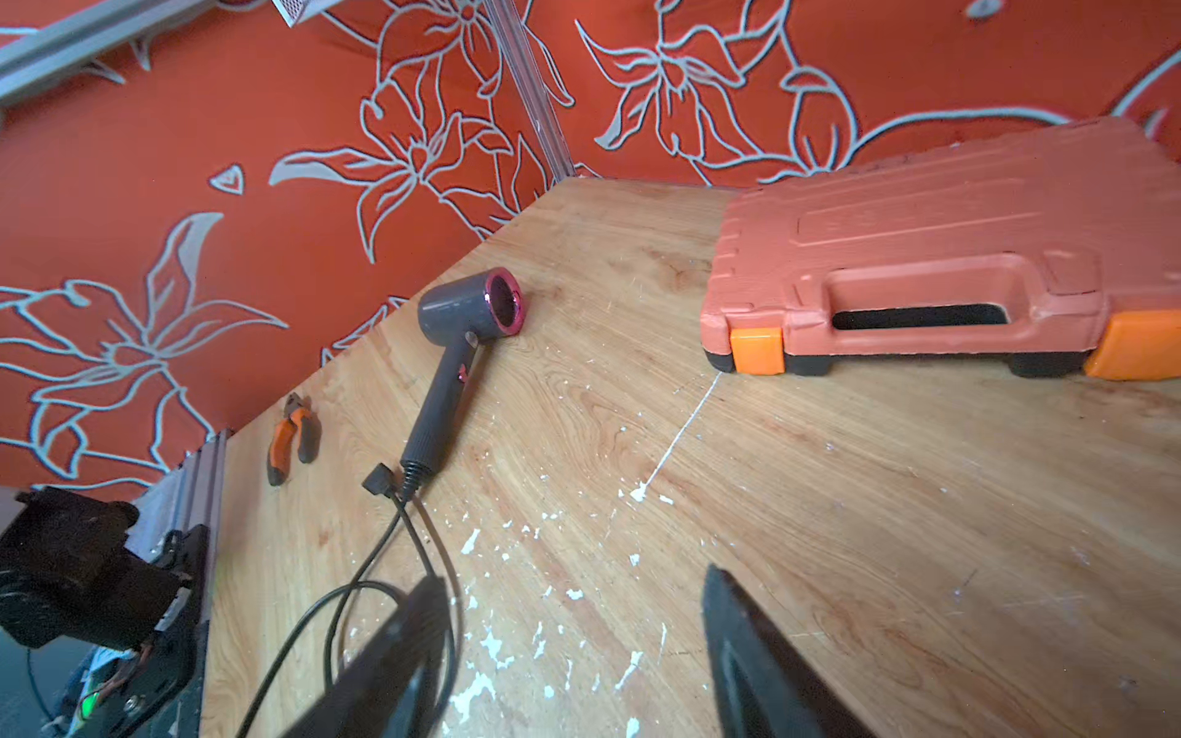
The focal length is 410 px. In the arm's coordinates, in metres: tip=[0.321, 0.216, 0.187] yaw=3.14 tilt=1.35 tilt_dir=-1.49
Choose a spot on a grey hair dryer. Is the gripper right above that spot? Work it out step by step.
Grey hair dryer: pixel (459, 313)
Going straight down, the gripper lands: below the picture
Gap right in the picture ≈ -0.190 m
Gap up in the picture ≈ 0.356 m
Picture right, in the arm's axes = (cos(yaw), sin(yaw)) = (cos(3.14), sin(3.14)) = (-1.000, 0.002)
Picture up, in the arm's axes = (-sin(yaw), cos(yaw)) = (-0.002, -1.000)
Move = gap right × picture right + gap up × picture up = -0.190 × (-1.000, 0.002) + 0.356 × (-0.002, -1.000) = (0.189, -0.356) m
New position = tip + move = (0.321, 0.216) + (0.189, -0.356) = (0.510, -0.140) m
Distance to move = √(0.189² + (-0.356)²) = 0.403 m
Lined up (within 0.02 m)? 0.403 ≥ 0.02, so no
